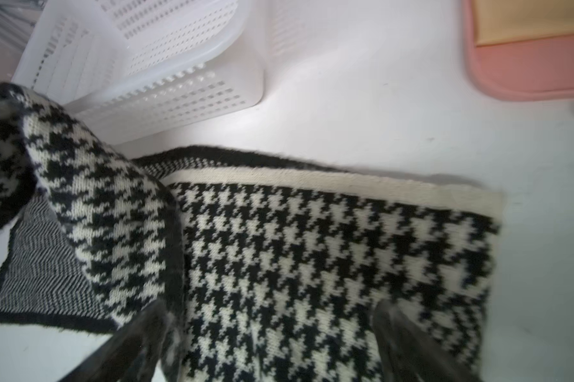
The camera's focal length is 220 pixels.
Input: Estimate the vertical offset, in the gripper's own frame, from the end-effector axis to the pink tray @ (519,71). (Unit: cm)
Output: up: 9 cm
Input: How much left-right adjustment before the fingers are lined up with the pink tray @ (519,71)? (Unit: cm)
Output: right: 19 cm
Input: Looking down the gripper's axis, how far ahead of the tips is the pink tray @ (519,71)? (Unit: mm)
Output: 119 mm
